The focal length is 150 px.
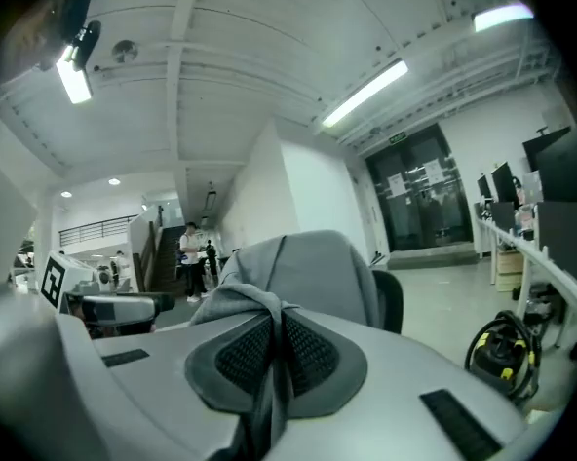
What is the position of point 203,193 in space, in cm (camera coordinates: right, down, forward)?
(-232.8, -103.9, 361.7)

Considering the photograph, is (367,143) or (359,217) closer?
(359,217)

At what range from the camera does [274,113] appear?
1.81m

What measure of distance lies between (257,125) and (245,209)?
1.61 meters

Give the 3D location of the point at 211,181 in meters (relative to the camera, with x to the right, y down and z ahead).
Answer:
(-1.840, -1.185, 3.171)

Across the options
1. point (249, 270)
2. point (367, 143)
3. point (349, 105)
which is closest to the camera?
point (249, 270)

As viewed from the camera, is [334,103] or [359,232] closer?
[334,103]

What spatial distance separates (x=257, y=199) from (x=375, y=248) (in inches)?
110.51

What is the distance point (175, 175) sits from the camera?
7.138 feet

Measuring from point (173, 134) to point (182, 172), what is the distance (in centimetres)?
90.3

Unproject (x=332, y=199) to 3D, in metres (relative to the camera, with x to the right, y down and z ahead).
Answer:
(0.669, -0.472, 2.159)

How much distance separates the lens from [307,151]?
6.790ft

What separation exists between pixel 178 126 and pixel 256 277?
234.6cm

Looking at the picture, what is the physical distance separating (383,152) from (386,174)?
0.55 m

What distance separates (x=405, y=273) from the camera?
2472 millimetres

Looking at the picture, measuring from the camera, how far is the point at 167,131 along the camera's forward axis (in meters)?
1.42

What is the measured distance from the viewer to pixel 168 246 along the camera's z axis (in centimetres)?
479.8

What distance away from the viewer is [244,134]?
209.0 cm

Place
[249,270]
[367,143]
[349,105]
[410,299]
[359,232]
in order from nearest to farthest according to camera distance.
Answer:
1. [249,270]
2. [349,105]
3. [410,299]
4. [359,232]
5. [367,143]

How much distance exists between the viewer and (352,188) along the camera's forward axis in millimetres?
2575

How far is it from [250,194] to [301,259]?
2.57 metres

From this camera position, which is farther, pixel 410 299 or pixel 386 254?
pixel 386 254

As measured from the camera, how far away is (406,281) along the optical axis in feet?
7.05
